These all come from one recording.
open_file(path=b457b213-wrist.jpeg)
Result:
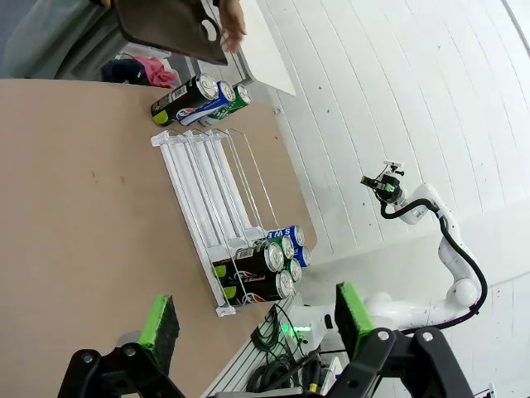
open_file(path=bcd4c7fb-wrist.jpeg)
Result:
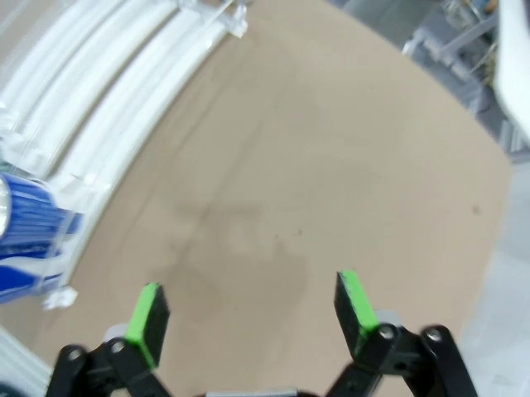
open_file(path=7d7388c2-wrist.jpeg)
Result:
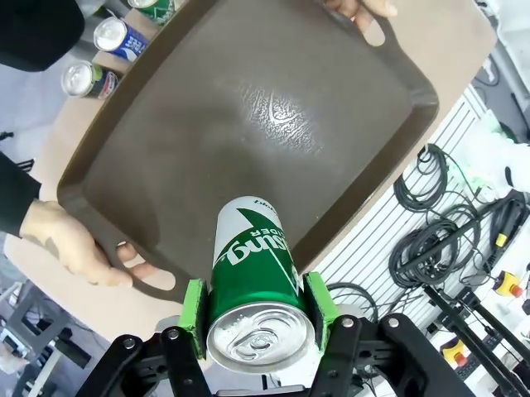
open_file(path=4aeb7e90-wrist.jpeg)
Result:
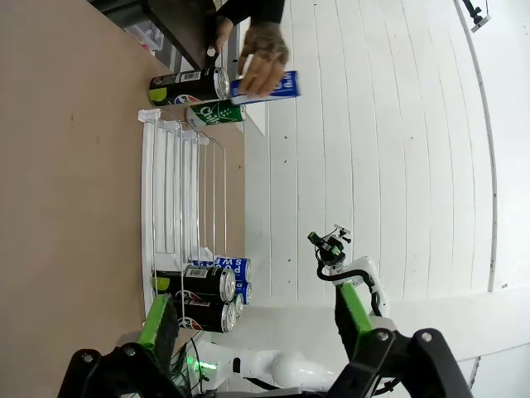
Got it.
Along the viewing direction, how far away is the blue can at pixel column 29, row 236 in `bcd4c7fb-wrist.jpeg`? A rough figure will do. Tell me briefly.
It's roughly 18 cm from the lens.
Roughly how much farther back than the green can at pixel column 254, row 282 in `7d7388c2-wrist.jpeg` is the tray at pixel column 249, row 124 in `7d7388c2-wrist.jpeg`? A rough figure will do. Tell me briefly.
Around 20 cm deeper.
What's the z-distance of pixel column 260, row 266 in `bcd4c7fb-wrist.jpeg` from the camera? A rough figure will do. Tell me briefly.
About 31 cm.
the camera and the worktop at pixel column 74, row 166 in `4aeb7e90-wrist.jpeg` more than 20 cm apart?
yes
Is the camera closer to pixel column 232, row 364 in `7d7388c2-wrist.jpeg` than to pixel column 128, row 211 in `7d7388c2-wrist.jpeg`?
yes
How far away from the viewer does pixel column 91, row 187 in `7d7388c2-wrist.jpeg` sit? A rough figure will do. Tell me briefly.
Estimated at 34 cm.
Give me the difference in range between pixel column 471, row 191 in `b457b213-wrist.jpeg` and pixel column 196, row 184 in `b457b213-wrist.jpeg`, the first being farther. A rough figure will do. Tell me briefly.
Around 111 cm deeper.
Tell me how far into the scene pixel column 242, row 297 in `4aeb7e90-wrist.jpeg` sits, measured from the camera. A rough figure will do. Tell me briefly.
Estimated at 57 cm.
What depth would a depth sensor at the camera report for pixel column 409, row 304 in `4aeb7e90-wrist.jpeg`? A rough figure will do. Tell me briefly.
I'd estimate 194 cm.
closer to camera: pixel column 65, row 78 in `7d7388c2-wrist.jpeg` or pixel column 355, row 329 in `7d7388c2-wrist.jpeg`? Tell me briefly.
The nearer one is pixel column 355, row 329 in `7d7388c2-wrist.jpeg`.
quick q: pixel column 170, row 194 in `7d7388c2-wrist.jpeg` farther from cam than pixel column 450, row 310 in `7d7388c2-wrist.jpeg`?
no
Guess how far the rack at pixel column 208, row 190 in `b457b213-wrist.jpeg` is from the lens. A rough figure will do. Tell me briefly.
Around 65 cm.
